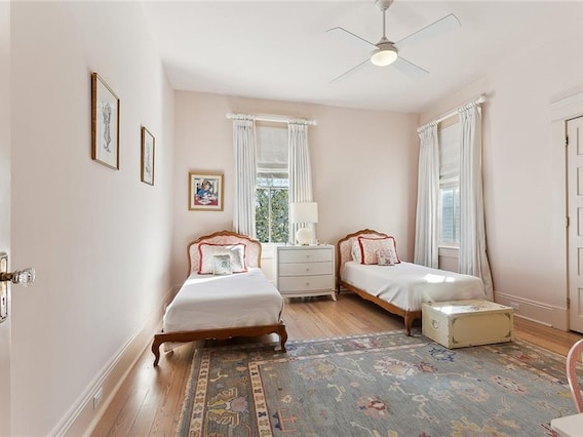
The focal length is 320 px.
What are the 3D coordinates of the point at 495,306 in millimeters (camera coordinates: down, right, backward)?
(860, 2000, -2994)

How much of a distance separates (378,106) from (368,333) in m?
3.79

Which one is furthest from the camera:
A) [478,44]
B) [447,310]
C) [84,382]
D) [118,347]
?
[478,44]

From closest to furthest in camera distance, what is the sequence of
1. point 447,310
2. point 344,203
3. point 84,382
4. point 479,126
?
point 84,382, point 447,310, point 479,126, point 344,203

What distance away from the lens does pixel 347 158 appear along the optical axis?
211 inches

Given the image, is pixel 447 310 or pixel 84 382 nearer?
pixel 84 382

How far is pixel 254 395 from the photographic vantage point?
2096mm

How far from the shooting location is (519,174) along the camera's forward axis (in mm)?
3664

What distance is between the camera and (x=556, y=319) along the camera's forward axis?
3.24m

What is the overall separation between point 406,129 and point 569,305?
11.8 feet

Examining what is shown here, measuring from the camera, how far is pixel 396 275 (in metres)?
3.67

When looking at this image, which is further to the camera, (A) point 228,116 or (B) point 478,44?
(A) point 228,116

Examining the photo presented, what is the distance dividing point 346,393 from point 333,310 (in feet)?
6.86

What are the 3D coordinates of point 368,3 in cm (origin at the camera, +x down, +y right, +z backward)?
(-194, 70, -282)

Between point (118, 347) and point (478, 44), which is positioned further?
point (478, 44)

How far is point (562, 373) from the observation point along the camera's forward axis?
226cm

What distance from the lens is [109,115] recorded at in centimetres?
218

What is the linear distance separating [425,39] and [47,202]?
297cm

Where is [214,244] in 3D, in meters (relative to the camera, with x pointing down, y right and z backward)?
(0.38, -1.11, -4.60)

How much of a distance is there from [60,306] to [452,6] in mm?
3698

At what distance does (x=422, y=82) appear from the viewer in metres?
4.37

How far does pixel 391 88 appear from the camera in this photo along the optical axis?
15.0ft

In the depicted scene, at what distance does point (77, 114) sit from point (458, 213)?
15.3 feet
